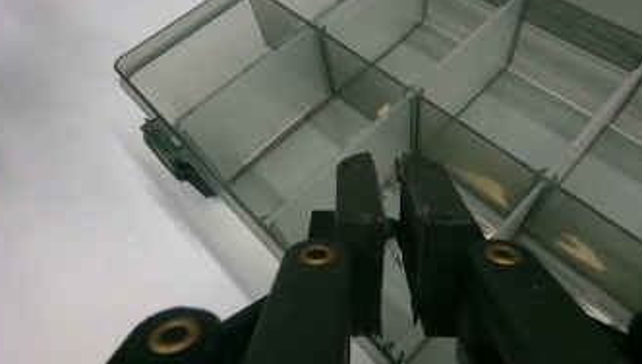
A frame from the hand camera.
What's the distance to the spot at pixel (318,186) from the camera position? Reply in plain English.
12.4 centimetres, roughly.
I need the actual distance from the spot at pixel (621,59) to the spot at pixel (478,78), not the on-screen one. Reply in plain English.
5.0 centimetres or so.
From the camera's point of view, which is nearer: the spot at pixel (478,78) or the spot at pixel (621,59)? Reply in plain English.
Closer: the spot at pixel (621,59)
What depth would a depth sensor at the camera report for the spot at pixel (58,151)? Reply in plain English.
The spot at pixel (58,151) sits about 20.5 centimetres away.
